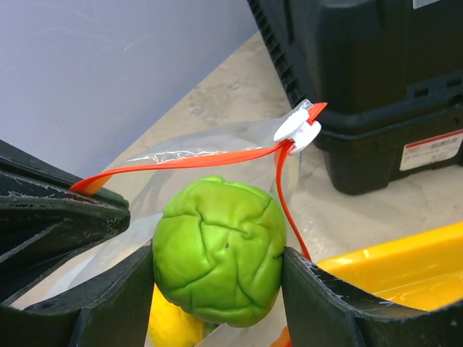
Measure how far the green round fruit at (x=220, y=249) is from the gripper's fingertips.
That's about 23 mm.
